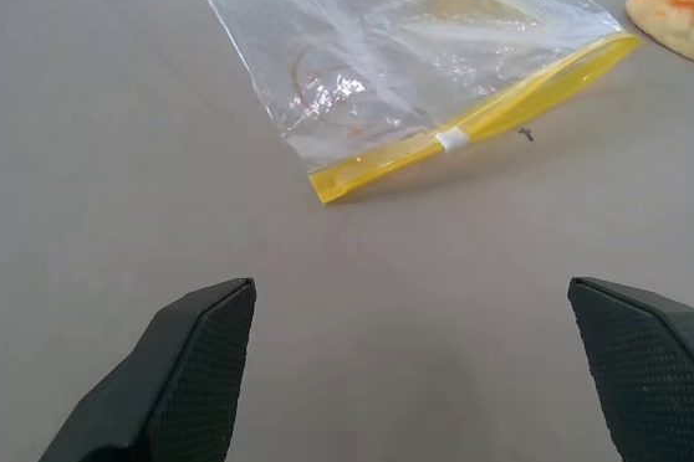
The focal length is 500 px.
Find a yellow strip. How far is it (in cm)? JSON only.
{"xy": [514, 106], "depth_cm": 20.1}
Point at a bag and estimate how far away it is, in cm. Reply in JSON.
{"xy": [387, 60], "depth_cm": 21.6}
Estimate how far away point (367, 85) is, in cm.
20.0
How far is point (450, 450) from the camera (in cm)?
11.1
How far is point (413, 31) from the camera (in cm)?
23.6
